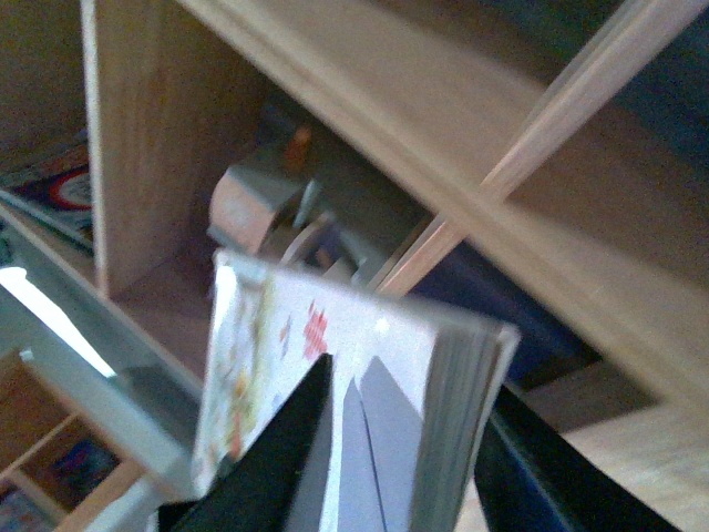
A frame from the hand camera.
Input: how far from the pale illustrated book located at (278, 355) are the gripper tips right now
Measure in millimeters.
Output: 75 mm
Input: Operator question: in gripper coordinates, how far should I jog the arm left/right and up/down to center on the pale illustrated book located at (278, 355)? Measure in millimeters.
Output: 37 mm to the left, 40 mm down
